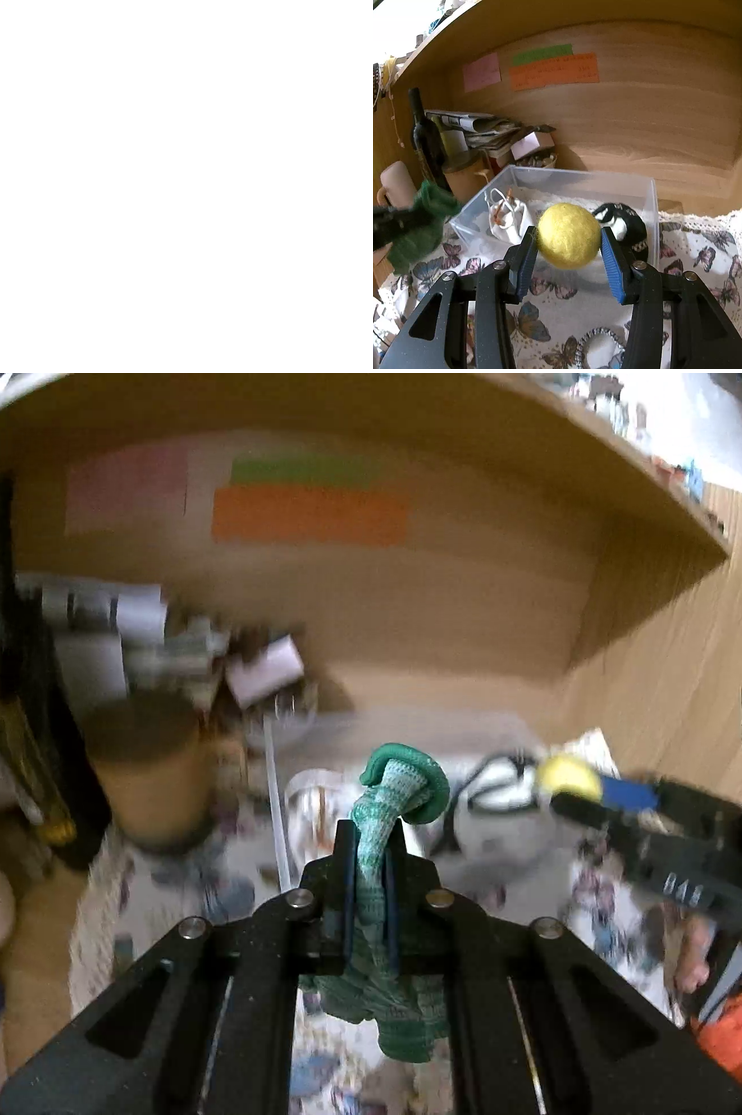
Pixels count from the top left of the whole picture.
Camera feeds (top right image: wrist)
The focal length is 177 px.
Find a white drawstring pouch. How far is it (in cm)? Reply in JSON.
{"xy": [508, 219], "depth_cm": 25.6}
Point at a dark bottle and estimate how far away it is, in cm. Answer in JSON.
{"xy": [424, 134], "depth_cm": 25.6}
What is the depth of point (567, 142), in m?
0.398
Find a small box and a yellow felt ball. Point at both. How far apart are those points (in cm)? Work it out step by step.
Small box: pixel (530, 144), depth ≈ 34.9 cm
Yellow felt ball: pixel (568, 235), depth ≈ 10.4 cm
Difference across the image ≈ 14.3 cm
Depth difference = 34.9 − 10.4 = 24.5 cm
Distance = √(difference across the image² + depth difference²) = √(14.3² + 24.5²) = 28.4 cm
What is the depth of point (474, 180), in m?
0.300
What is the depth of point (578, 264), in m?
0.104
